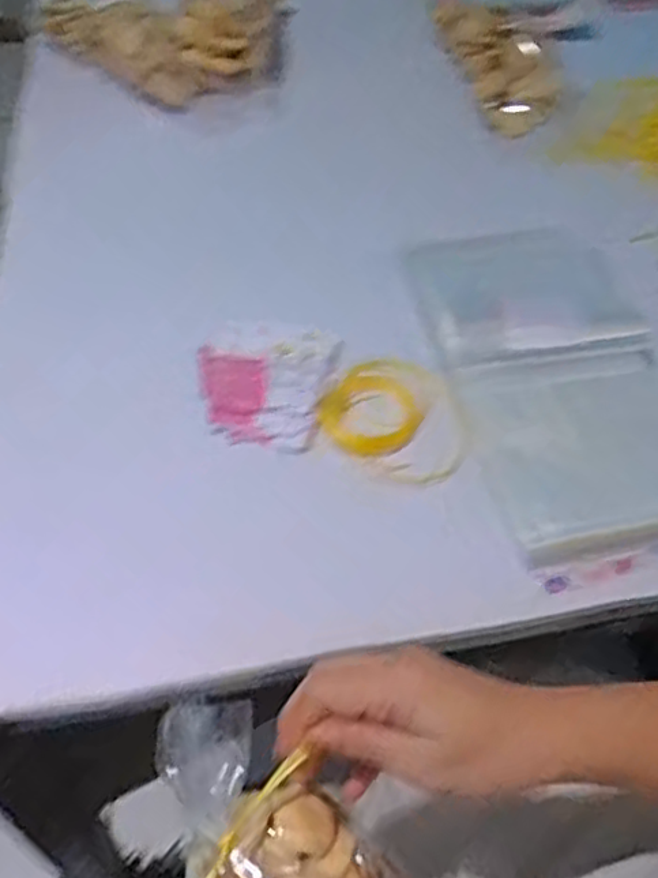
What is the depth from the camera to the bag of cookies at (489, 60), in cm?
86.1
